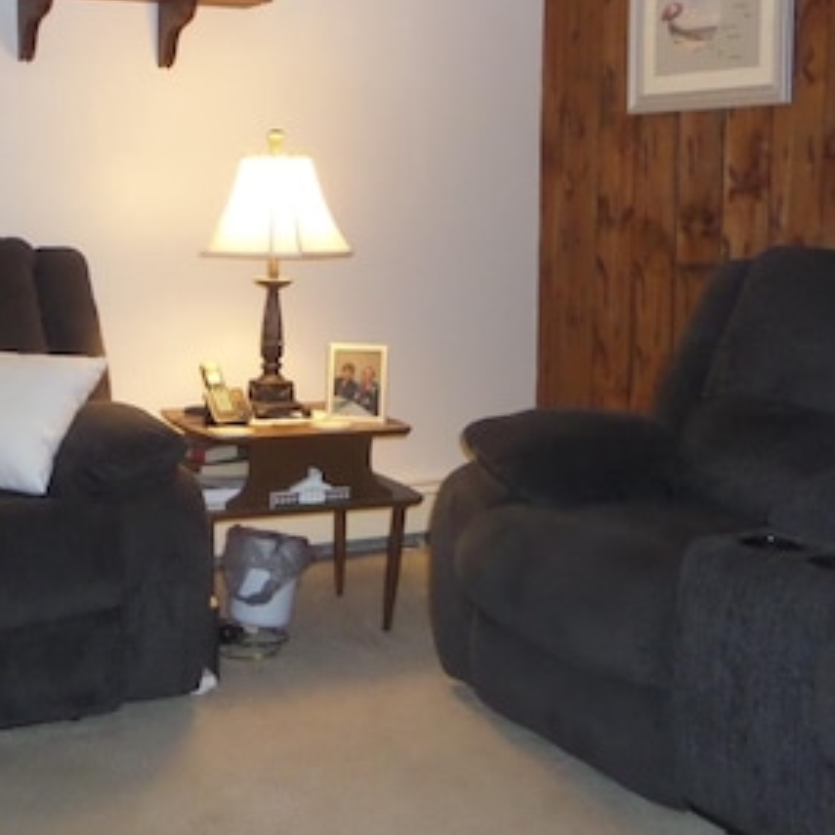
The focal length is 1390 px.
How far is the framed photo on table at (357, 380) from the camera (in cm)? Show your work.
Opposite edges: (357, 343), (357, 417)
Physical span ≈ 20.0 cm
Span in pixels = 417 − 343 = 74 px
Depth = focal length × physical span / span in pixels = 1390 × 20.0 / 74 = 375.7 cm
